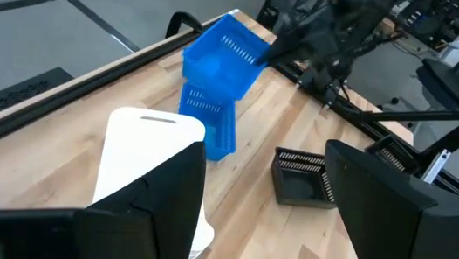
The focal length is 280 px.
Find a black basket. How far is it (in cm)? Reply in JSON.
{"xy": [301, 181], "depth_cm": 61.9}
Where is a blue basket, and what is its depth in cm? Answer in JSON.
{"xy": [214, 113], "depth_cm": 60.6}
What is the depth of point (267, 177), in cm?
58.9
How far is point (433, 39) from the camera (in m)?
2.17
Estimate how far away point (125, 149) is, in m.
0.38
